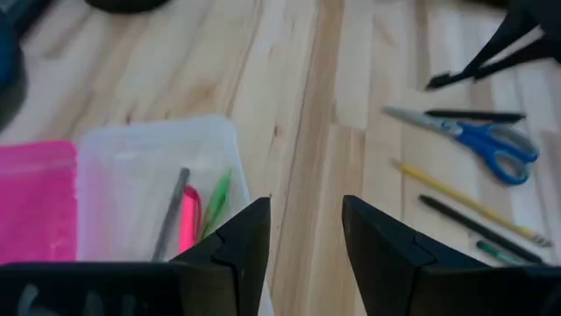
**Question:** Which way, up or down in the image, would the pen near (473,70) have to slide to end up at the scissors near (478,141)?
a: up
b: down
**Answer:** b

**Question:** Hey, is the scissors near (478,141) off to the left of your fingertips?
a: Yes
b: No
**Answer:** b

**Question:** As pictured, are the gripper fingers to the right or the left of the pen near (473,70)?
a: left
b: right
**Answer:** a

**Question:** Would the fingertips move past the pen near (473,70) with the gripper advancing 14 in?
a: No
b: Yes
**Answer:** b

